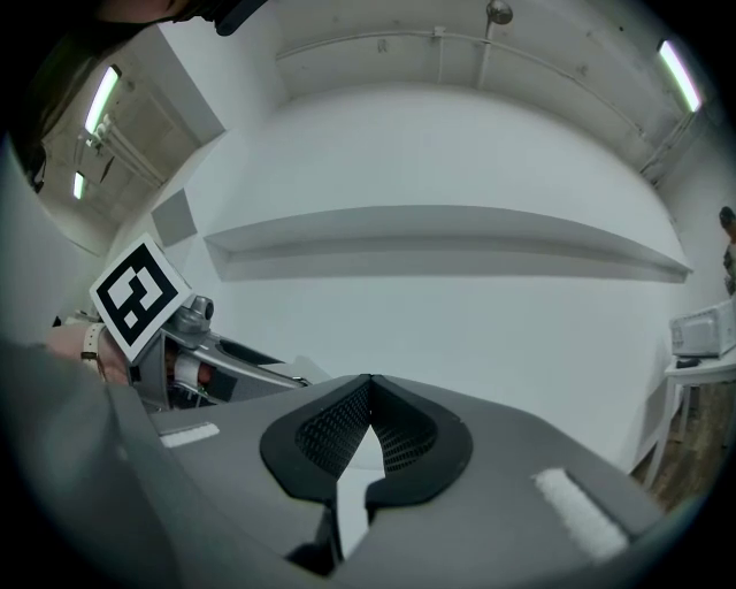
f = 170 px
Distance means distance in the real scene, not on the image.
The distance from the spot at (308, 328) to the spot at (442, 410) is 48.8cm.
The distance from the spot at (443, 264) to the spot at (368, 301) is 25.3cm.
The distance from the spot at (236, 237) to the spot at (269, 223) is 18.7cm.
The picture puts the spot at (269, 223) at a depth of 47.5cm.
Between the spot at (443, 264) and the spot at (442, 410), the one that lies farther from the camera is the spot at (443, 264).
